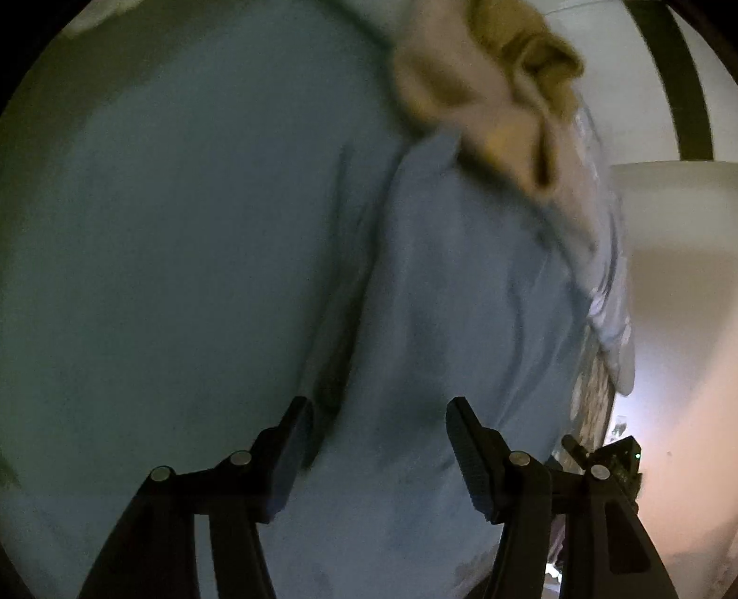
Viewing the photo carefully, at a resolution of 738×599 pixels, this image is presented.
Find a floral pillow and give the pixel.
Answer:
(602, 258)

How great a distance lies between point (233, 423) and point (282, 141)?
12.7 centimetres

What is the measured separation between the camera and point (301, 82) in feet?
0.390

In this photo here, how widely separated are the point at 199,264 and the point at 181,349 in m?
0.033

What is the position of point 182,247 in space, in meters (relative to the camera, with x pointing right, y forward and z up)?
(-0.070, 0.093, 0.021)

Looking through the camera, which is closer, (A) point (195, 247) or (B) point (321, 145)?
(A) point (195, 247)

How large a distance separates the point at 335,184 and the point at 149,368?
0.116 metres

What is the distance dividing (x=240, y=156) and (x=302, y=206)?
0.037 m

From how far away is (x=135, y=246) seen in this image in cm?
8.0

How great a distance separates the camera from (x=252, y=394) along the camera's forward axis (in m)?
0.112

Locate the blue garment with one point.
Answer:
(456, 324)

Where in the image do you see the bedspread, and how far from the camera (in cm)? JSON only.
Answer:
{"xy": [159, 277], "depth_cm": 8.7}

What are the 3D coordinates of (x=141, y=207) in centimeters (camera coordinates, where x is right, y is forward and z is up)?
(-8.5, 8.0, 3.7)

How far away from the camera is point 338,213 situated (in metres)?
0.135

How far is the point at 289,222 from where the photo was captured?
121 millimetres

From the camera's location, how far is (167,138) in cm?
8.3

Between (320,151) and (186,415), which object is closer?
(186,415)

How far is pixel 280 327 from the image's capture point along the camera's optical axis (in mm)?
120

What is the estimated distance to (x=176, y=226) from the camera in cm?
9.1
